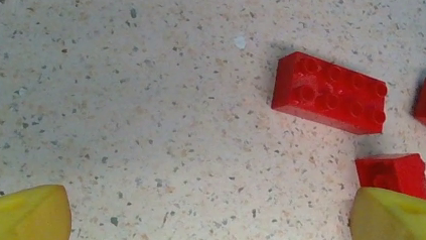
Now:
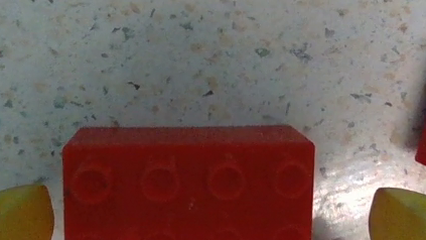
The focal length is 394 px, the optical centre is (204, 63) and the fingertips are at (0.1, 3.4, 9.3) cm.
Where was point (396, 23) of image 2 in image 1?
[405, 57]
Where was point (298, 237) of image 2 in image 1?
[381, 117]
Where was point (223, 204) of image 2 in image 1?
[356, 91]
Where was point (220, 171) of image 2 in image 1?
[356, 76]
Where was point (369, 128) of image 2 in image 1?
[394, 100]
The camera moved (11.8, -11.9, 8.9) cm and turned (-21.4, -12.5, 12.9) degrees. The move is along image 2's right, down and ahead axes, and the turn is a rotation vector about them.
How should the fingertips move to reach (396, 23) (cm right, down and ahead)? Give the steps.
Match in image 1: (405, 57)
Lens distortion: small
With the camera's turn undone = (405, 57) rotated by (21.4, 12.5, -12.9) degrees = (534, -184)
Shift in y = -184 − 23 = -207 px
Pixels from centre = -184 − 63 = -247 px
Depth = (focal length × move down − pixels from centre × move ahead) / shift = (394 × (-11.9) − (-247) × 8.9) / (-207) = (-4688.6 − (-2198.3)) / (-207) = -2490.3 / (-207) = 12.0 cm
Right of the camera = (x − centre x) × depth / focal length = (396 − 204) × 12.0 / 394 = 5.8 cm
Down from the camera = (y − centre y) × depth / focal length = (23 − 63) × 12.0 / 394 = -1.2 cm
Offset = (right, down, depth) − fingertips = (5.8, -1.2, 12.0) − (0.1, 3.4, 9.3) = (5.7, -4.6, 2.7) cm
Would the fingertips close on that exact spot? no
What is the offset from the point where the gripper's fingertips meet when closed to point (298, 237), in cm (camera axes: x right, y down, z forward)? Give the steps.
Match in image 1: (381, 117)
Lens distortion: small
With the camera's turn undone = (381, 117) rotated by (21.4, 12.5, -12.9) degrees = (500, -95)
Shift in y = -95 − 237 = -332 px
Pixels from centre = -95 − 63 = -158 px
Depth = (focal length × move down − pixels from centre × move ahead) / shift = (394 × (-11.9) − (-158) × 8.9) / (-332) = (-4688.6 − (-1406.2)) / (-332) = -3282.4 / (-332) = 9.9 cm
Right of the camera = (x − centre x) × depth / focal length = (298 − 204) × 9.9 / 394 = 2.4 cm
Down from the camera = (y − centre y) × depth / focal length = (237 − 63) × 9.9 / 394 = 4.4 cm
Offset = (right, down, depth) − fingertips = (2.4, 4.4, 9.9) − (0.1, 3.4, 9.3) = (2.3, 1.0, 0.6) cm
Would the fingertips close on that exact spot? maybe
